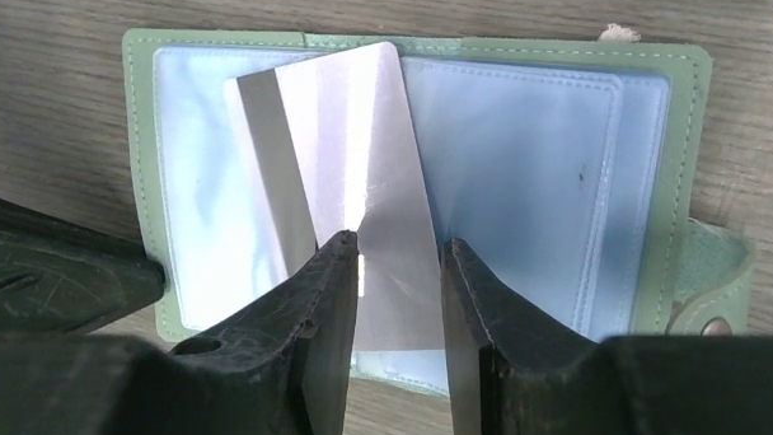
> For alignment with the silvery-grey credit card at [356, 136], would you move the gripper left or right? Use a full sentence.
In the photo, the silvery-grey credit card at [356, 136] is found to the left of the gripper.
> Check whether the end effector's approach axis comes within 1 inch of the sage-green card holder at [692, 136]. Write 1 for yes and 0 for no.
0
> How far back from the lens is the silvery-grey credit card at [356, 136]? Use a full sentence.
The distance from the camera to the silvery-grey credit card at [356, 136] is 6.0 inches.
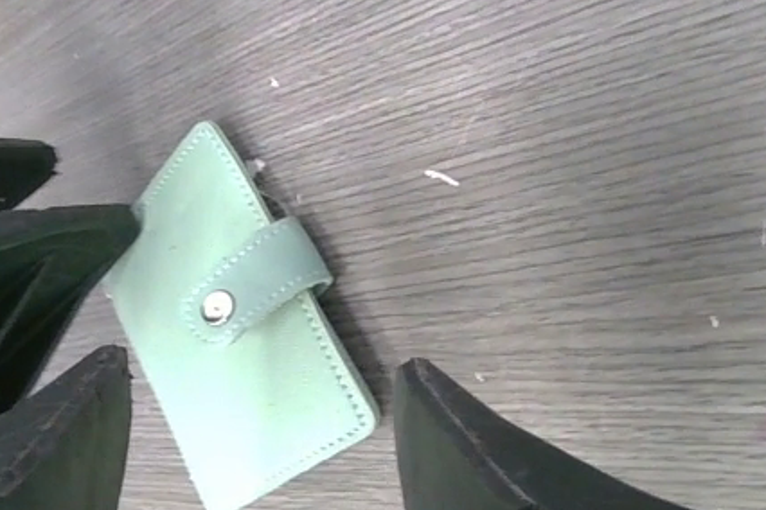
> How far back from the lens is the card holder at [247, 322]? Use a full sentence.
The distance from the camera to the card holder at [247, 322] is 8.3 inches.
